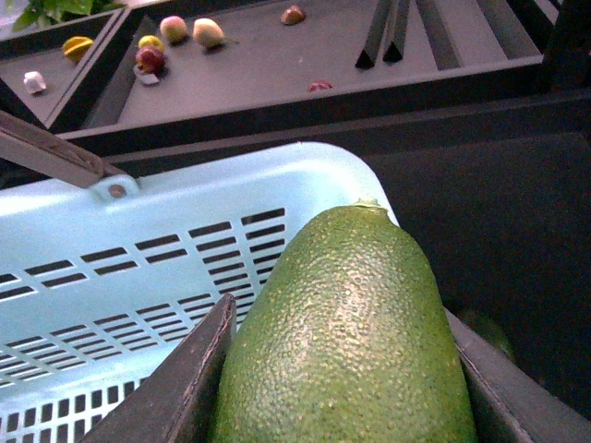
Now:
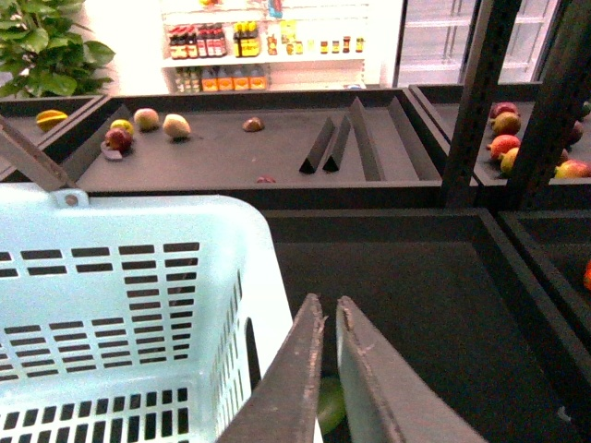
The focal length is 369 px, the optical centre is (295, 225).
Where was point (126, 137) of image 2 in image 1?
[157, 55]
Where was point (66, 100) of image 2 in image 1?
[86, 21]
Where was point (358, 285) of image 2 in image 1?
[443, 200]
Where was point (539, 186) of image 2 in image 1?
out of view
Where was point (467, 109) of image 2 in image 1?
out of view
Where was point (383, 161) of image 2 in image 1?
[457, 37]
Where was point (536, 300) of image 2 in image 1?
out of view
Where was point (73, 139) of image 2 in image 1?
[105, 68]
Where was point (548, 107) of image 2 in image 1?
out of view
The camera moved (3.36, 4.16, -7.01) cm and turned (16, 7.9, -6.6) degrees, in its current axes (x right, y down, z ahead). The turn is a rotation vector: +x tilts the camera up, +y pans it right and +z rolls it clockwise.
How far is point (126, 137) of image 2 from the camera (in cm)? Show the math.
Match in image 1: (157, 55)
Lens distortion: small
Without the rotation = (157, 55) rotated by (-16, -7.9, 6.6) degrees = (126, 146)
Disparity in y = 146 − 137 = 9 px, too small to triangulate
Depth ≈ 120.0 cm
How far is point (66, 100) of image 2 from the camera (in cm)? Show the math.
Match in image 1: (86, 21)
Lens distortion: small
Without the rotation = (86, 21) rotated by (-16, -7.9, 6.6) degrees = (62, 106)
Disparity in y = 106 − 100 = 6 px, too small to triangulate
Depth ≈ 147.3 cm
